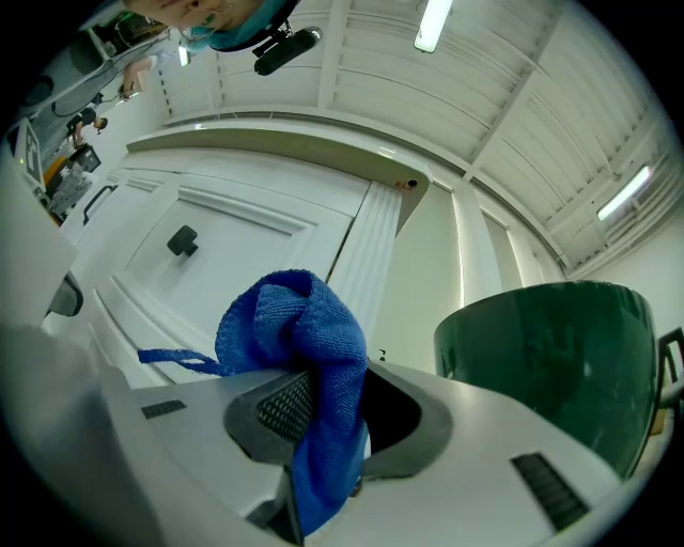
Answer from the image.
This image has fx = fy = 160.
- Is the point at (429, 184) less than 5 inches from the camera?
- no
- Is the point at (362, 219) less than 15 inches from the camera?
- yes
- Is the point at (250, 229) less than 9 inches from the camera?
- yes
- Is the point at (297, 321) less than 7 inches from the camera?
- yes
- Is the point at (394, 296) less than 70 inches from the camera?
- yes
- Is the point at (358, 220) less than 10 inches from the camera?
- yes
